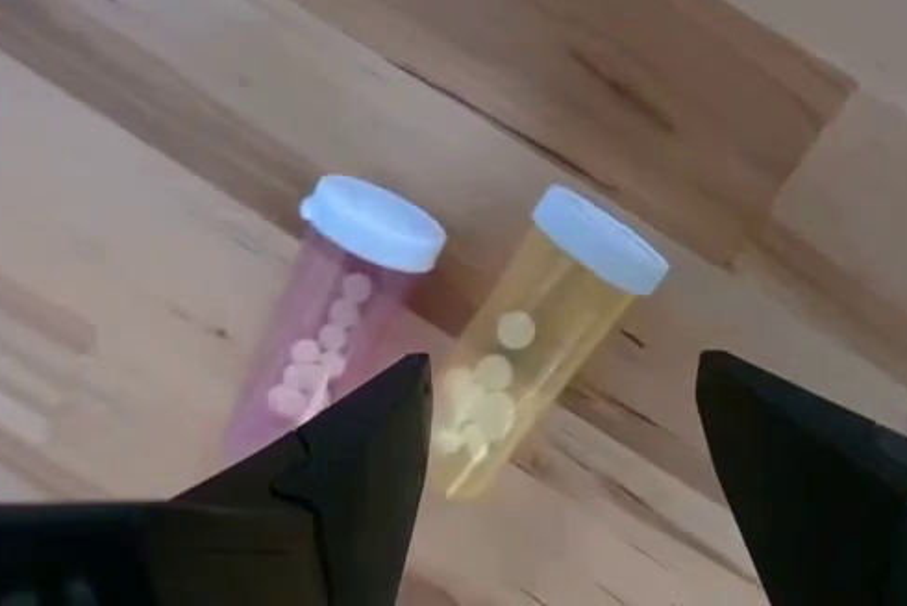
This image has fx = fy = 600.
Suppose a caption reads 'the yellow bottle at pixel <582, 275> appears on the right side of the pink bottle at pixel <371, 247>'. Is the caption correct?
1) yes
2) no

1) yes

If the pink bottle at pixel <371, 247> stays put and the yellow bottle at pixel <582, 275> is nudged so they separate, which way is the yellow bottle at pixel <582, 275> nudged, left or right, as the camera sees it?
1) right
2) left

1) right

